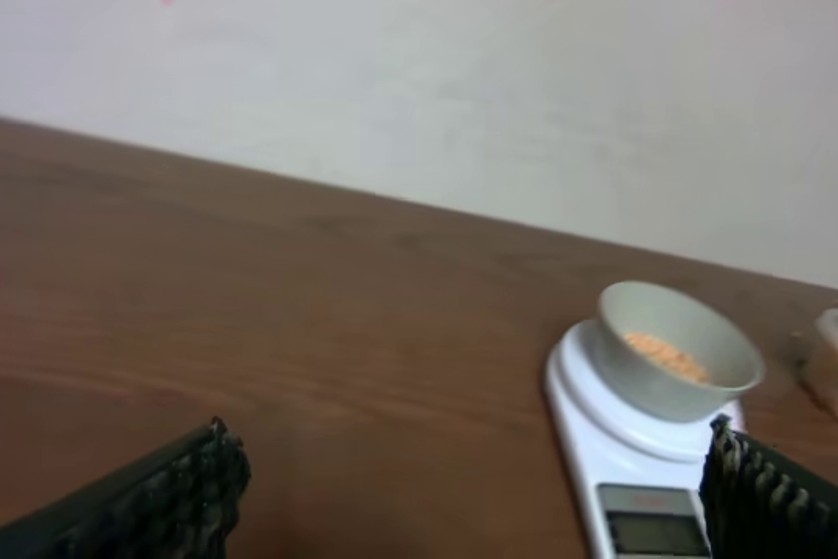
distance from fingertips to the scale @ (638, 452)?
0.271 meters
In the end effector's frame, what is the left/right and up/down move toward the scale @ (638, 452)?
0.105 meters to the right, 0.176 meters down
